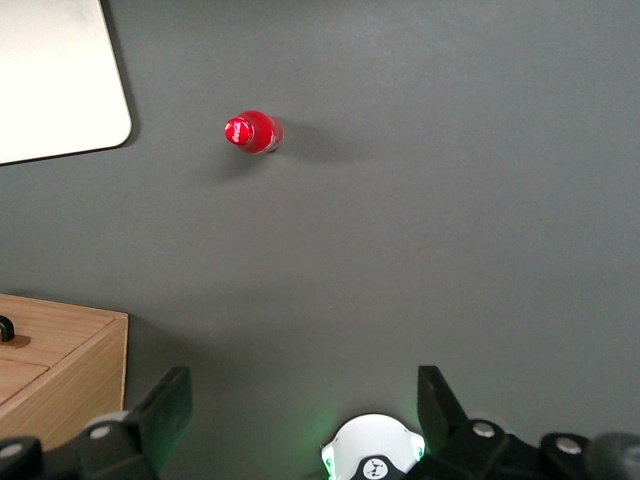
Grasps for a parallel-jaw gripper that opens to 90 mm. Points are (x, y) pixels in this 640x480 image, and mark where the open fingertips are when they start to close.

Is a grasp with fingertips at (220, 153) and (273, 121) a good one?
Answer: Yes

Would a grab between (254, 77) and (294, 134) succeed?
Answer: No

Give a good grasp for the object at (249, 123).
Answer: [[229, 106], [265, 153]]

